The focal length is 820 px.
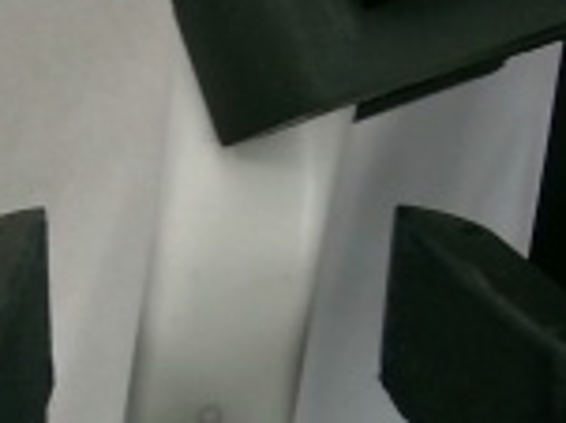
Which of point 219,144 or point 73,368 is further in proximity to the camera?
point 73,368

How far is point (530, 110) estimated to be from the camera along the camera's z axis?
216mm

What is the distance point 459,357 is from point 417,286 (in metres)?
0.011

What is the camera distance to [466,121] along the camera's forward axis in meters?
0.208

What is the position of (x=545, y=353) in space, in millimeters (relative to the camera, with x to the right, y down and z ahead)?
(23, 13, 76)

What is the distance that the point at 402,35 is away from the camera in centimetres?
8.2

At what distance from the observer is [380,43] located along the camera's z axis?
0.081 metres

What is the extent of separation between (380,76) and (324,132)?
0.013 meters

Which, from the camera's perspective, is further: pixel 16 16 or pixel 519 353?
pixel 16 16

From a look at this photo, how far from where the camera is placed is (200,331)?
0.302 feet

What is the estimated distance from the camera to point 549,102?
219 millimetres

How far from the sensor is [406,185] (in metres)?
0.199

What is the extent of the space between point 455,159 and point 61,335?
4.07 inches

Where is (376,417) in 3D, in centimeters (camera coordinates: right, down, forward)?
(2.0, 4.5, 18.3)

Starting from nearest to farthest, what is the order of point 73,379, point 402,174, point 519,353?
point 519,353
point 73,379
point 402,174

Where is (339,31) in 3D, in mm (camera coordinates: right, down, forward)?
(5, -18, 81)

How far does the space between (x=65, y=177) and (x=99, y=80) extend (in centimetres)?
2.4

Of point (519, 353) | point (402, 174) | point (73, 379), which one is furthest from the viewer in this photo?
point (402, 174)

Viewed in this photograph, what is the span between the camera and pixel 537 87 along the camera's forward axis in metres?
0.219

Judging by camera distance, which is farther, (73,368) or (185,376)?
(73,368)

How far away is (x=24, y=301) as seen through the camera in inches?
3.24

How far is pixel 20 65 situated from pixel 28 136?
0.016 meters
